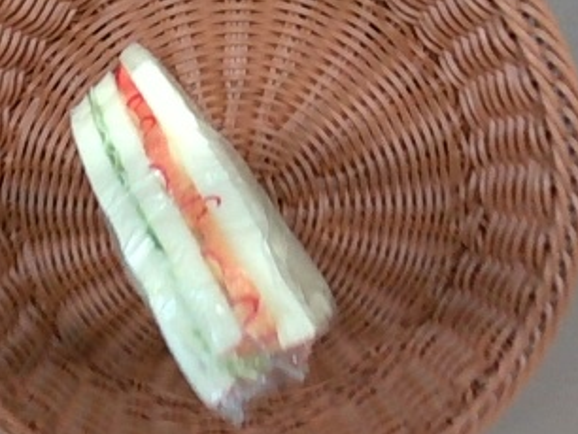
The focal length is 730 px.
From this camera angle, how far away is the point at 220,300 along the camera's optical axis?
0.804 feet

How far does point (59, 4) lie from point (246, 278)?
0.498ft

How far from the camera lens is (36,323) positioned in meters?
0.348

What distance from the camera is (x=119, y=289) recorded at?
349 millimetres

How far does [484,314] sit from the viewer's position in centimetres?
34.2

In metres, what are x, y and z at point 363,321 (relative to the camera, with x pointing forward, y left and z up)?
(0.362, -0.036, -0.052)

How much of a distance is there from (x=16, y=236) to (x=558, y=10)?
0.897 ft

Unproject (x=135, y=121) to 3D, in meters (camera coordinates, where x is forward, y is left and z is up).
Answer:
(0.291, 0.062, 0.038)

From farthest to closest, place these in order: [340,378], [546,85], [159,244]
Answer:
1. [340,378]
2. [546,85]
3. [159,244]

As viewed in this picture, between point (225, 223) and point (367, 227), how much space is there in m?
0.111

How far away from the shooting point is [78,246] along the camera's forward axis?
1.119 feet

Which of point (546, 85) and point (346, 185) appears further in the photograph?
point (346, 185)

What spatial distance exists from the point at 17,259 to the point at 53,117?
0.071 meters

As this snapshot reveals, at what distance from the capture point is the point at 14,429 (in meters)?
0.319

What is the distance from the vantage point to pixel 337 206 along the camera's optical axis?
347 mm

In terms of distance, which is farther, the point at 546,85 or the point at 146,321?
the point at 146,321

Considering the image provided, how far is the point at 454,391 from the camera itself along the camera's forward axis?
0.340 meters

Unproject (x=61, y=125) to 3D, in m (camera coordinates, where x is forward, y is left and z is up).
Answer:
(0.330, 0.104, 0.042)

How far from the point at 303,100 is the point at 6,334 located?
17.5 centimetres

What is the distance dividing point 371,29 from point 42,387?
0.224 meters

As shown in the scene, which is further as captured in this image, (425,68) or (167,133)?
(425,68)

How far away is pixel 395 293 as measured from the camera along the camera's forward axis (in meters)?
0.360

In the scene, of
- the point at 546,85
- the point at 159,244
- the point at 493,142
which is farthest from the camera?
the point at 493,142
